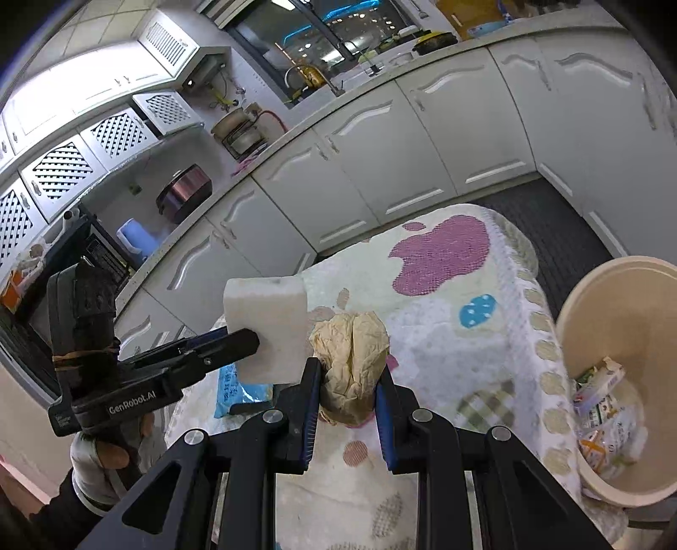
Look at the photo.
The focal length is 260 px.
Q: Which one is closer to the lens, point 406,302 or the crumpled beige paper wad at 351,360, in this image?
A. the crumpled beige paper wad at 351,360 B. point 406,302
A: A. the crumpled beige paper wad at 351,360
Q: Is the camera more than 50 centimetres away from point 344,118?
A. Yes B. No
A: A. Yes
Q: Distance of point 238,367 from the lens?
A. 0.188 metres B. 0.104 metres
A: A. 0.188 metres
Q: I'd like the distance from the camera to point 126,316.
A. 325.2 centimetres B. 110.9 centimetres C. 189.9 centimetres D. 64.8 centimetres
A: D. 64.8 centimetres
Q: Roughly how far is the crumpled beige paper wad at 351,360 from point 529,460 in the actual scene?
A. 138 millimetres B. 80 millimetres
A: B. 80 millimetres
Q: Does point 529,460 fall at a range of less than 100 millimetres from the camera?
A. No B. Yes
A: B. Yes
